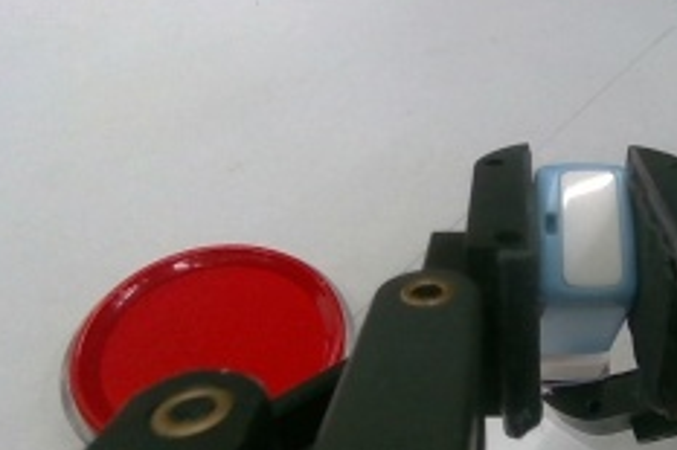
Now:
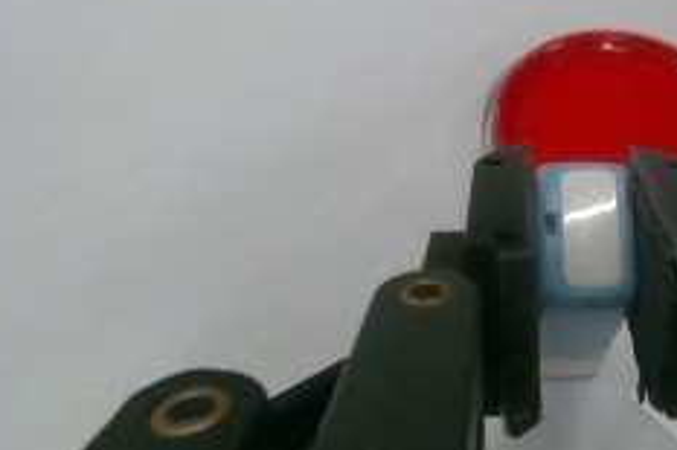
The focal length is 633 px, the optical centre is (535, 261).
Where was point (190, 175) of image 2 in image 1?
out of view
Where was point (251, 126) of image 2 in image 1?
out of view
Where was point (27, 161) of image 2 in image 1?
out of view
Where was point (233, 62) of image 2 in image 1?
out of view
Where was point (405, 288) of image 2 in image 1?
on the gripper
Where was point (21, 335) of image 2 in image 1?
out of view
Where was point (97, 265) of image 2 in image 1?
out of view
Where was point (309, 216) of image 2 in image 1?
out of view
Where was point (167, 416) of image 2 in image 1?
on the gripper
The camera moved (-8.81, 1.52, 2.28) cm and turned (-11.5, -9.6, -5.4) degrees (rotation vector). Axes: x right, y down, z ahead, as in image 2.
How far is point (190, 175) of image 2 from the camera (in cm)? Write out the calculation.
In image 1: out of view, so can't triangulate
Depth by eye ≈ 17.4 cm
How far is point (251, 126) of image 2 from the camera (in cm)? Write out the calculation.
In image 1: out of view, so can't triangulate
Depth by eye ≈ 18.4 cm
